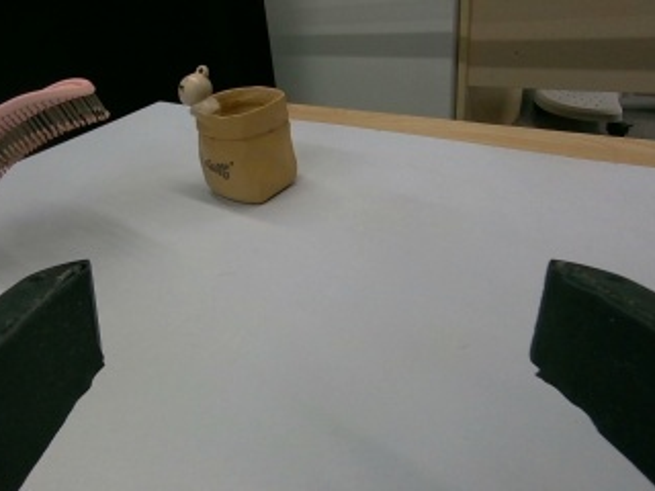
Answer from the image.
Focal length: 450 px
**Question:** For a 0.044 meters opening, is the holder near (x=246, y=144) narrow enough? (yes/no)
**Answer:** No.

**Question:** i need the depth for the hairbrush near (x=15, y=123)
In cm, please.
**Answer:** 30.9 centimeters.

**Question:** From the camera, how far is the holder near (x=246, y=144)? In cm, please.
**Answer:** 33.9 centimeters.

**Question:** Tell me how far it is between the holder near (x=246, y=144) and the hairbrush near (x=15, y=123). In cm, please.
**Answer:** 16.3 centimeters.

